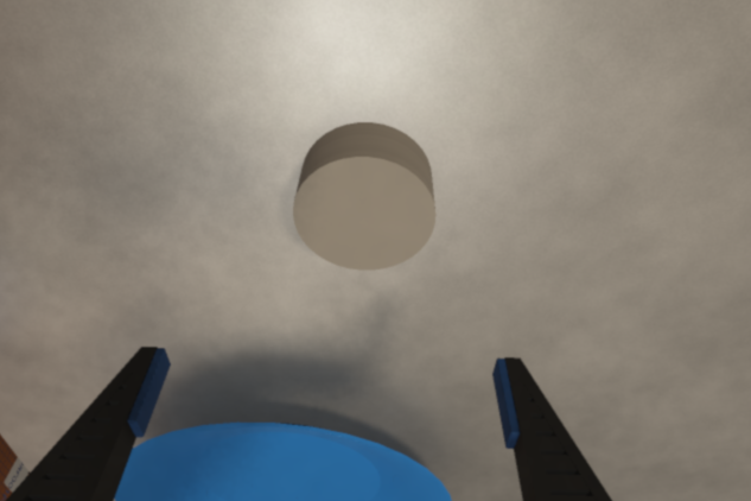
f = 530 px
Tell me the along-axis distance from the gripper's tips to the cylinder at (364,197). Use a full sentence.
The forward distance from the fingertips along the tool axis to the cylinder at (364,197) is 51 millimeters.

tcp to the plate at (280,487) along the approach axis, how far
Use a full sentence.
The forward distance from the fingertips along the tool axis to the plate at (280,487) is 72 millimeters.

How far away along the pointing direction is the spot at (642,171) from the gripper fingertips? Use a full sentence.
The approach depth from the fingertips to the spot at (642,171) is about 72 millimeters.

